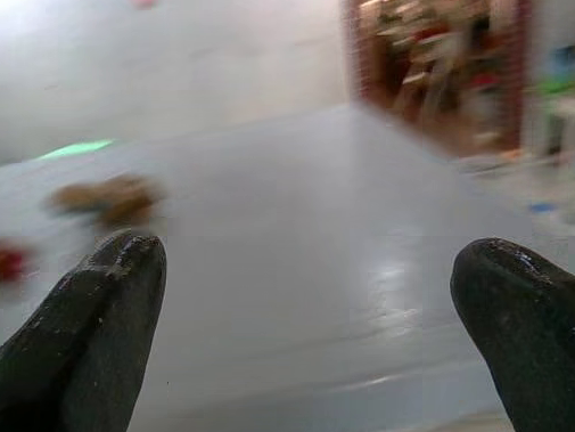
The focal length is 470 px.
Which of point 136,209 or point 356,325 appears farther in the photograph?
point 136,209

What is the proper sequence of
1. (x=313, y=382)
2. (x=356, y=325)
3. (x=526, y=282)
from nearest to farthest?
(x=526, y=282)
(x=313, y=382)
(x=356, y=325)

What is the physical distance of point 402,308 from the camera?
0.316 metres

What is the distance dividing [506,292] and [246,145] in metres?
0.814

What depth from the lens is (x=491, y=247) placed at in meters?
0.097

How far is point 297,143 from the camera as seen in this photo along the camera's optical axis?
85.6 cm

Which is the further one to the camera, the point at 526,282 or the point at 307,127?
the point at 307,127

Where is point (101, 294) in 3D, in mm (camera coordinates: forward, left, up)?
(72, 29, -12)

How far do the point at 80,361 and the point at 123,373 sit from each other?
0.050 ft

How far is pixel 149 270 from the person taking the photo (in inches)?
3.56

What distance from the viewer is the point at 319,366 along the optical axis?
28.0cm

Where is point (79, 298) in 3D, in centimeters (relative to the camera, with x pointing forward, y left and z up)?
(7.1, 3.3, -1.3)

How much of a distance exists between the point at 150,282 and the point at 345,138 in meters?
0.776

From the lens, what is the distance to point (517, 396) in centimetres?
8.1

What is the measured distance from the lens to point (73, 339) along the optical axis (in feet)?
0.205

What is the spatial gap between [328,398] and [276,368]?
0.127 feet

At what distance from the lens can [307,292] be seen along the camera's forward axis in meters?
0.355

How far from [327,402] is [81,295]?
221mm

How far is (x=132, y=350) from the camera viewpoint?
7.9 centimetres

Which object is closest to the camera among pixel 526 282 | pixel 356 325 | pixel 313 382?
pixel 526 282

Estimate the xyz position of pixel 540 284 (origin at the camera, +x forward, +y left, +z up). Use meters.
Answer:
(0.079, -0.043, -0.012)

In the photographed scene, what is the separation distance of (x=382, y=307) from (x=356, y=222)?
146 mm
